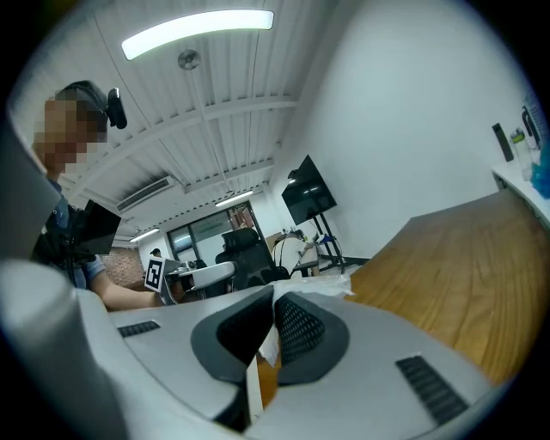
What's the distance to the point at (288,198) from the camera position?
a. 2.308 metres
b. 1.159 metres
a
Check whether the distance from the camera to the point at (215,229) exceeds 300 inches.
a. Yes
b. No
b
